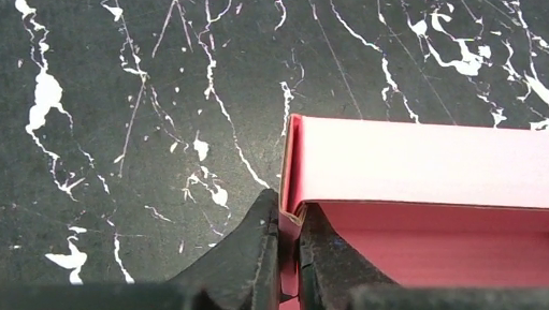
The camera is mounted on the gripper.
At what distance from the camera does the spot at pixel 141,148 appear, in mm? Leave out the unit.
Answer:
188
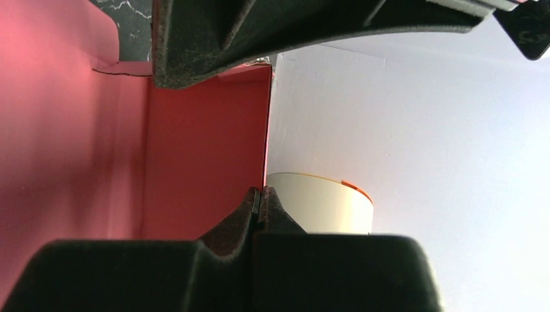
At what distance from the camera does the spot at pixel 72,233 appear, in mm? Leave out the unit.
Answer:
137
